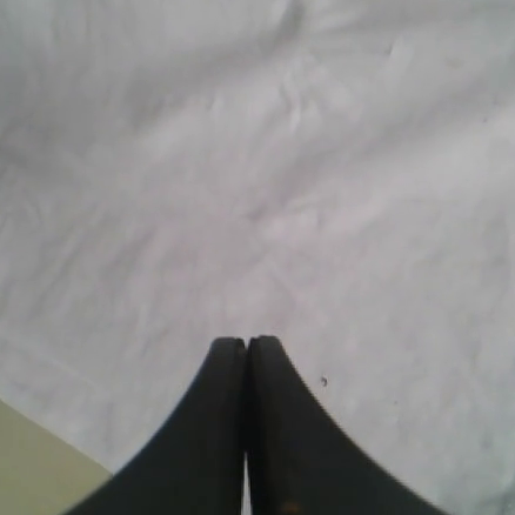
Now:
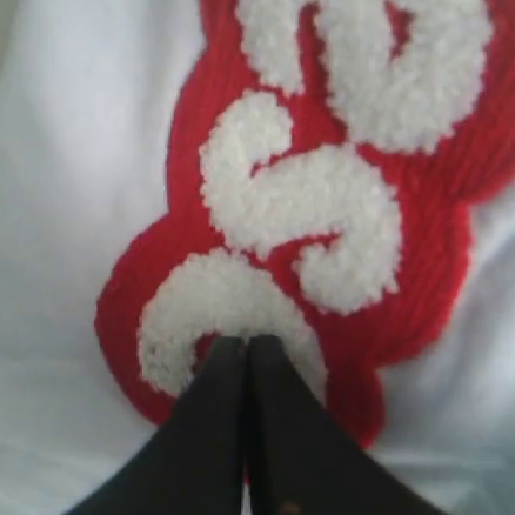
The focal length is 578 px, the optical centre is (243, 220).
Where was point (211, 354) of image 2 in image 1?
on the gripper
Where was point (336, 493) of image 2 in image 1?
on the gripper
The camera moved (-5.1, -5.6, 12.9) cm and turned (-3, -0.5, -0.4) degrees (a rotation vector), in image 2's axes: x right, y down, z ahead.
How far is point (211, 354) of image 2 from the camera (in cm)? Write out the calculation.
Same point in image 1: it moves with the camera, so can't triangulate
Depth by eye: about 10.6 cm
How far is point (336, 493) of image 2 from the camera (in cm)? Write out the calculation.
Same point in image 1: it moves with the camera, so can't triangulate
Depth by eye: about 6.6 cm
